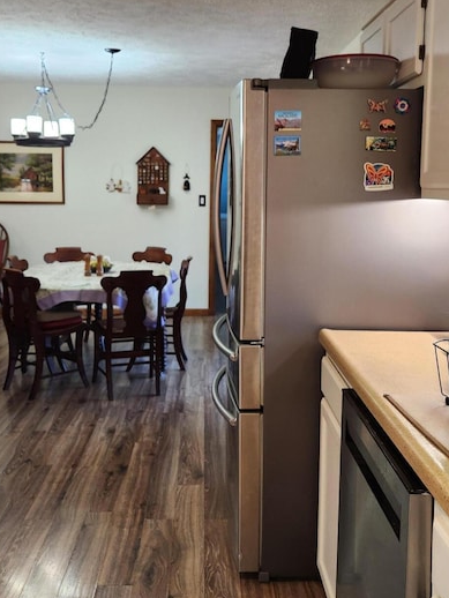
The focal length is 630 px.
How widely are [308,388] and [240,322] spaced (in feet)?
1.16

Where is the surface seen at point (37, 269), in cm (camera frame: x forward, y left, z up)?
(520, 154, 25)

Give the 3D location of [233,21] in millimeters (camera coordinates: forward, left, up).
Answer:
(3896, -59, 1780)

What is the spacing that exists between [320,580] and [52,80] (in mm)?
5530

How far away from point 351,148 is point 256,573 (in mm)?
1637

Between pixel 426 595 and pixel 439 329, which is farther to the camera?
pixel 439 329

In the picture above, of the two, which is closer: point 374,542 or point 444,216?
point 374,542

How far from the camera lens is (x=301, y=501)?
2.43 m

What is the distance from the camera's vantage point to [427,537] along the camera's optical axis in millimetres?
1256

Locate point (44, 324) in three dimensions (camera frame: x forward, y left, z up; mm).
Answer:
(4389, 1245, -173)

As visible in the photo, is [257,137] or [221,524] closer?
[257,137]

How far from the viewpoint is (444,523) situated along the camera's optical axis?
1.19 meters

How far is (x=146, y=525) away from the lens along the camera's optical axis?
2.83 meters

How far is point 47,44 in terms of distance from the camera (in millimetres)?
4649

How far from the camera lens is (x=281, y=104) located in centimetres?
216

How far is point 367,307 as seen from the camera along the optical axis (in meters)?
2.31

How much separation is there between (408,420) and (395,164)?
3.58 ft

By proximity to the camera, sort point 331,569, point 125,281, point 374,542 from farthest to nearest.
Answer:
1. point 125,281
2. point 331,569
3. point 374,542

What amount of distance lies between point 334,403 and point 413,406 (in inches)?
24.2

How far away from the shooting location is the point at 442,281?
2300mm

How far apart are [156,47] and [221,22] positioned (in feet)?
3.09

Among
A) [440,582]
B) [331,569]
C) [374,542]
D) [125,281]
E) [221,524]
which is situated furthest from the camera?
[125,281]

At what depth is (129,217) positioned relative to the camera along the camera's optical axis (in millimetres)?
6940
